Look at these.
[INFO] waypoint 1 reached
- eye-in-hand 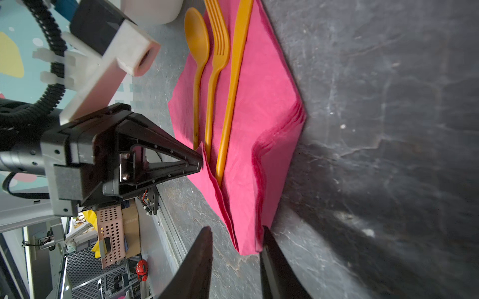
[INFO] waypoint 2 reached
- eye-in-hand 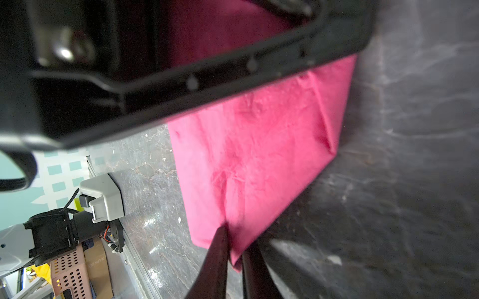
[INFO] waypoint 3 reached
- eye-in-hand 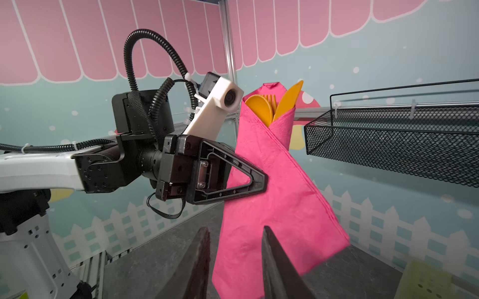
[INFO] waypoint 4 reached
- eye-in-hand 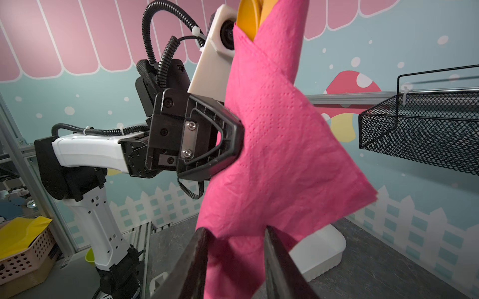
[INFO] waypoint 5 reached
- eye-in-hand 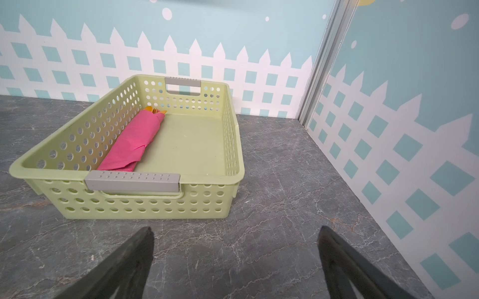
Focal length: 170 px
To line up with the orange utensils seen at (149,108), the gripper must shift left.
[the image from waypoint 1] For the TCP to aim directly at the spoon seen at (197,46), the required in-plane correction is 0.04 meters to the left and 0.09 meters up.
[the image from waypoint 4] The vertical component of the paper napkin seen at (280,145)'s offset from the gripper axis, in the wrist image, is 0.05 meters up.
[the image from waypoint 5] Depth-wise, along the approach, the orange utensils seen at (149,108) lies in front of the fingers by 0.31 meters.
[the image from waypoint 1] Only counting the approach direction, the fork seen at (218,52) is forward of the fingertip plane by 0.10 meters.
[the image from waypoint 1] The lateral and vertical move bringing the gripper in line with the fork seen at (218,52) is 0.01 meters to the left and 0.09 meters up.
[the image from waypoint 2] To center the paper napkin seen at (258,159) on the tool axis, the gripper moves 0.01 meters to the right and 0.05 meters up.
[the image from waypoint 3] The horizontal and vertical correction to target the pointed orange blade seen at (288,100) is 0.05 meters to the right and 0.05 meters up.
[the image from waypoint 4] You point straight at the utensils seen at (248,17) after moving 0.01 meters to the right and 0.10 meters up.
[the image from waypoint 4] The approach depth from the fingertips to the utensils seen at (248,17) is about 0.05 meters.
